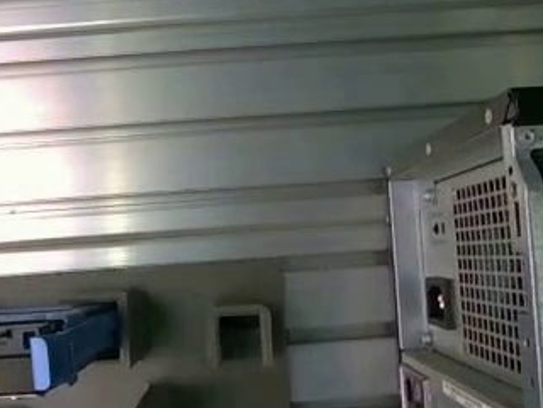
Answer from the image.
Tell me the distance from the camera to the open computer case seen at column 491, row 296. Tell me briefly.
Approximately 27.1 cm.

How much distance separates the camera from the point at column 459, row 51? Tell me briefly.
Depth: 38.8 cm.

What distance is the point at column 365, row 385 from the camera at? Tell me briefly.
36.9 cm, roughly.

i need the depth for the point at column 425, row 351
Answer in a sentence.
It's 35.0 cm away.

how far away is the point at column 172, row 119 from the camera in this shot
Answer in a sentence.
Its depth is about 37.5 cm.

Please report the distance between the lens and the point at column 316, row 393. Answer in a sentence.
The camera is 36.7 cm from the point at column 316, row 393.

